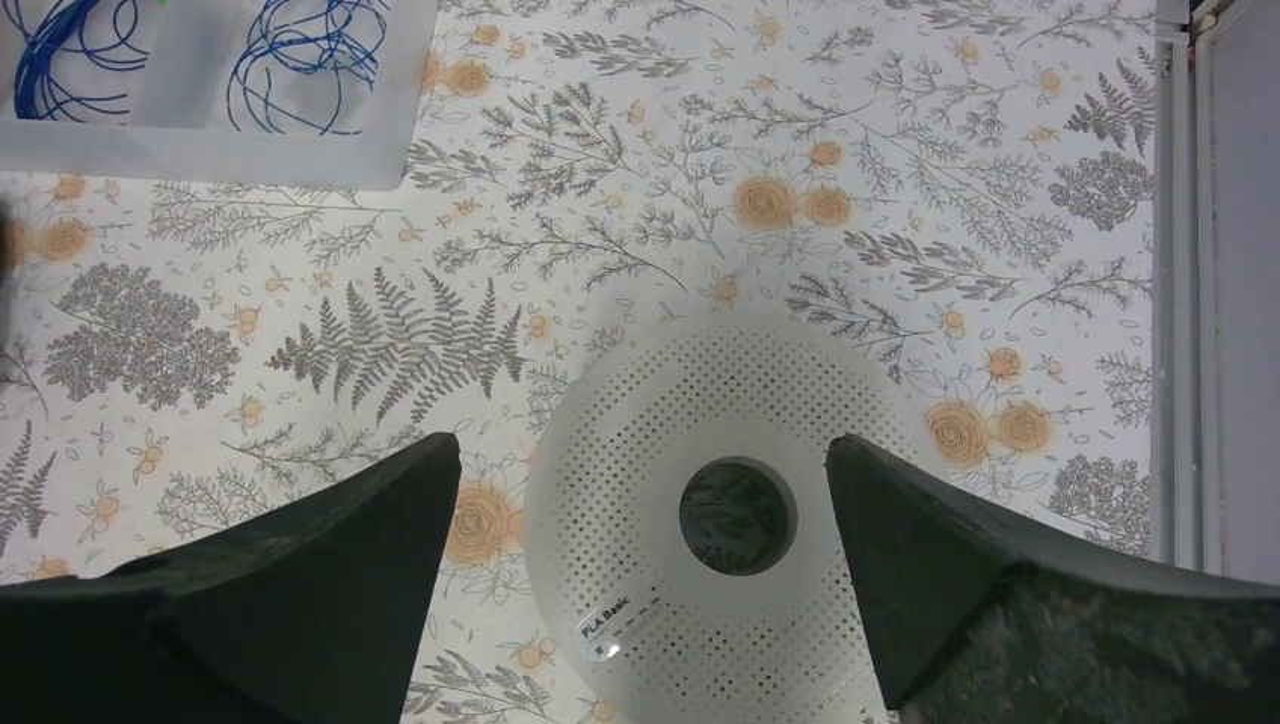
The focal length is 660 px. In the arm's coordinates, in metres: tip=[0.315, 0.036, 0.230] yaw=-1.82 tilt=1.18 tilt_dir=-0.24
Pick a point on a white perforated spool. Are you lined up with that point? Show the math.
White perforated spool: pixel (666, 454)
Going straight down, the gripper lands at: (655, 512)
Offset right in the image ≈ 0.004 m
Offset up in the image ≈ 0.027 m
Image right, in the arm's axes = (cos(yaw), sin(yaw)) = (cos(-1.82), sin(-1.82)) = (-0.247, -0.969)
Image up, in the arm's axes = (-sin(yaw), cos(yaw)) = (0.969, -0.247)
Move = offset right × image right + offset up × image up = 0.004 × (-0.247, -0.969) + 0.027 × (0.969, -0.247) = (0.025, -0.011) m
Target = tip + move = (0.315, 0.036) + (0.025, -0.011) = (0.340, 0.025) m
Length of the move = √(0.025² + (-0.011)²) = 0.027 m
Lined up (within 0.02 m)? 0.027 ≥ 0.02, so no
